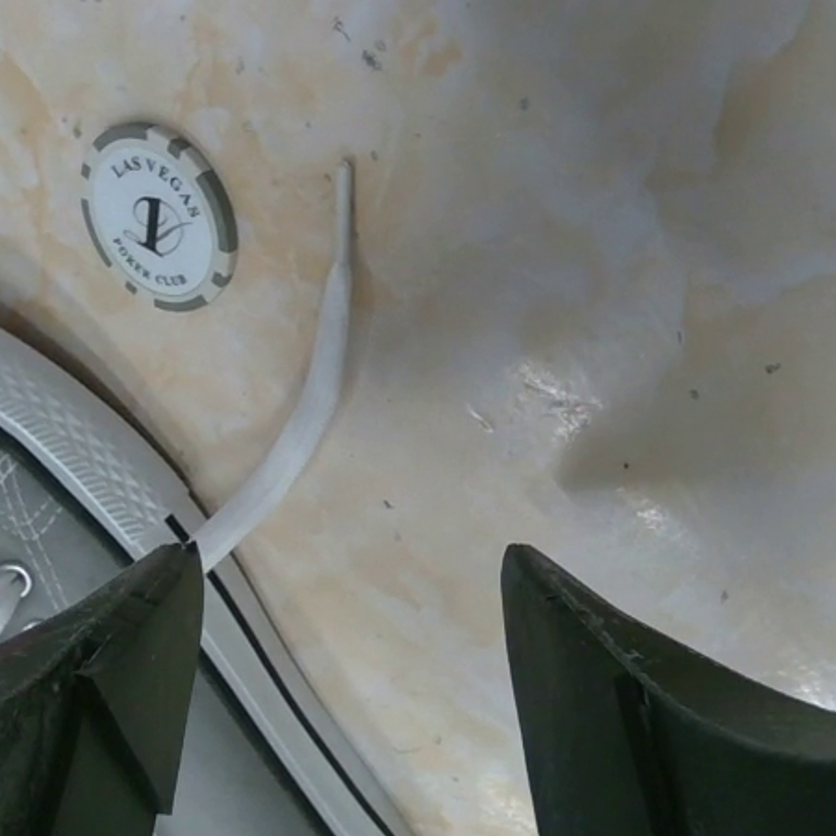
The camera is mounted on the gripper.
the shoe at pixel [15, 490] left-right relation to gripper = Left
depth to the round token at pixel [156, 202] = 16.5 centimetres
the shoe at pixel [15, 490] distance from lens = 19.3 centimetres
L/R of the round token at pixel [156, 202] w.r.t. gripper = Left
